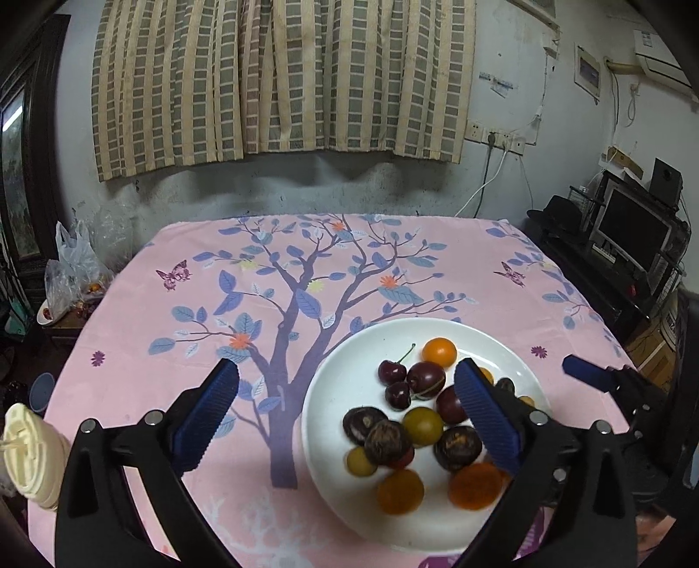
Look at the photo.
Checking: how far is the spot at (292, 238) from my camera right now, in inches?
about 19.4 inches
Distance of the spot at (486, 344) from the lens, in inches?
about 11.3 inches
The spot at (344, 144) and the spot at (339, 349): which one is nearer to the camera?
the spot at (339, 349)
Which is further off, the spot at (281, 400) or the spot at (448, 175)?
the spot at (448, 175)
Find the distance between the spot at (448, 175) and the spot at (281, 400). Report lengths in inches.
about 41.7 inches
